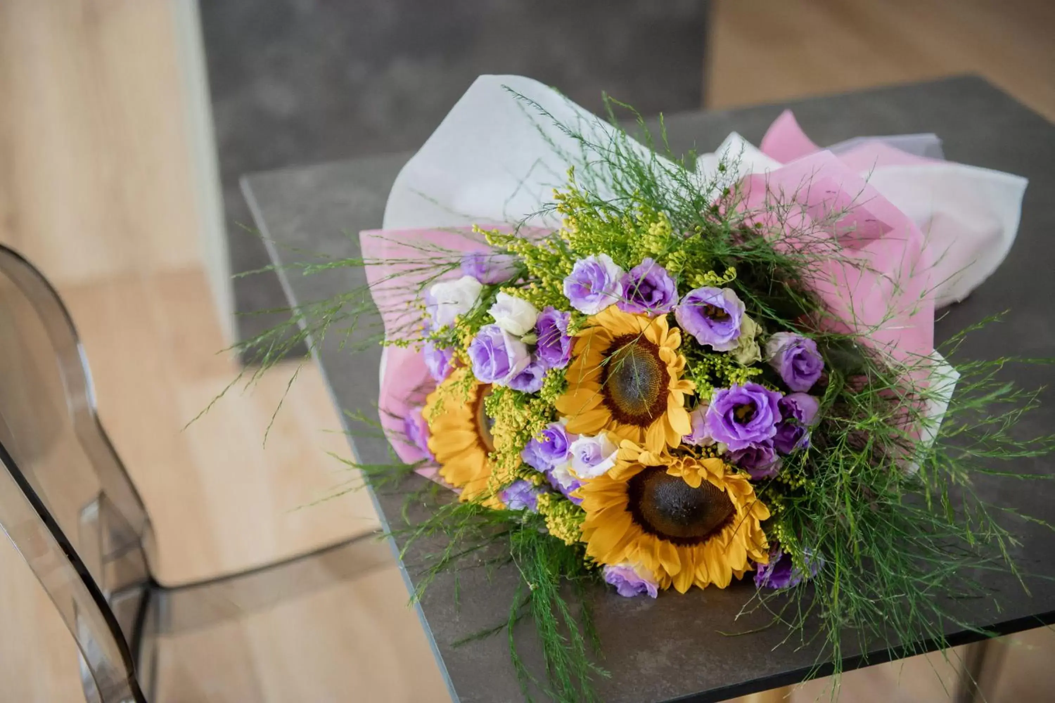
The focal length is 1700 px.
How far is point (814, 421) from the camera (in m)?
1.124
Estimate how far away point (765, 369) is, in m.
1.146
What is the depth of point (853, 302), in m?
1.167
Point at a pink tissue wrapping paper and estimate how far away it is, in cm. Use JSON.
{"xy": [799, 180], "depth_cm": 120.3}
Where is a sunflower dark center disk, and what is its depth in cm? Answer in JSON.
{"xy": [677, 507], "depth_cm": 113.7}
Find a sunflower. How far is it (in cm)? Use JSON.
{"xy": [675, 518], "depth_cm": 114.1}
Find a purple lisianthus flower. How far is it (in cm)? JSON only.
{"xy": [743, 415], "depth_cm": 110.9}
